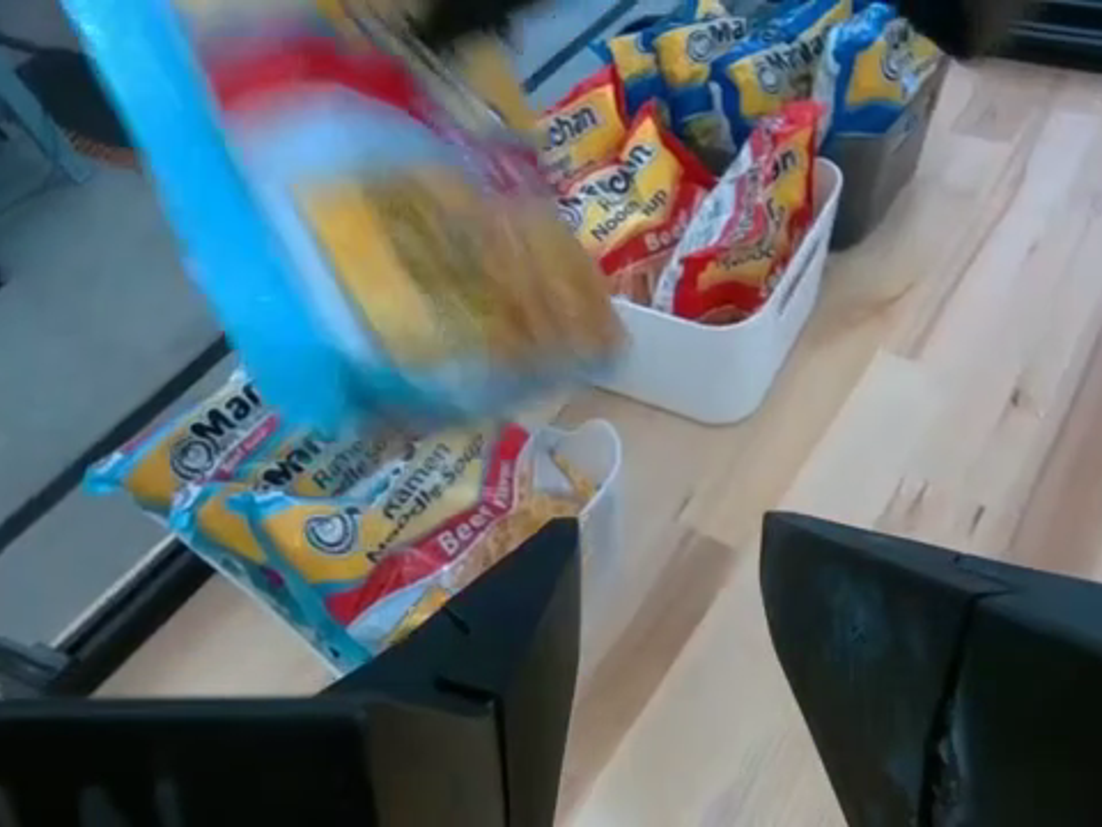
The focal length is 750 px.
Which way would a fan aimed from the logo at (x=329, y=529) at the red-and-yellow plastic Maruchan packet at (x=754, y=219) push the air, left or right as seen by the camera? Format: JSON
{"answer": "right"}

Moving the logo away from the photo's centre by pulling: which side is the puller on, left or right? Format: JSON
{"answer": "left"}

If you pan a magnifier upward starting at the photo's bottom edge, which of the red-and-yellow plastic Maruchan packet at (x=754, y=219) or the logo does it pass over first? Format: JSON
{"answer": "the logo"}

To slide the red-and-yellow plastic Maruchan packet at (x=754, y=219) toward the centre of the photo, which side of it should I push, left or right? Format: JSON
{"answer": "right"}

